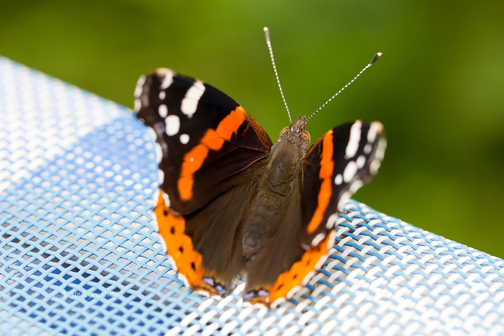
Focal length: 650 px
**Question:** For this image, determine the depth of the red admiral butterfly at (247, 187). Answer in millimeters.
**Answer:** 86 mm

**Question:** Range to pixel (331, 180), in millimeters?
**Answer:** 77 mm

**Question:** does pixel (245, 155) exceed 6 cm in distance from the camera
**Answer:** yes

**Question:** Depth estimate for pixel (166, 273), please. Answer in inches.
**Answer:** 3.2 in

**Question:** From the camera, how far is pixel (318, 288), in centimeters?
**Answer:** 7.9 cm

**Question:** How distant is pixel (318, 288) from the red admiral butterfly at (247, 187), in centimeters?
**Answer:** 1.6 cm

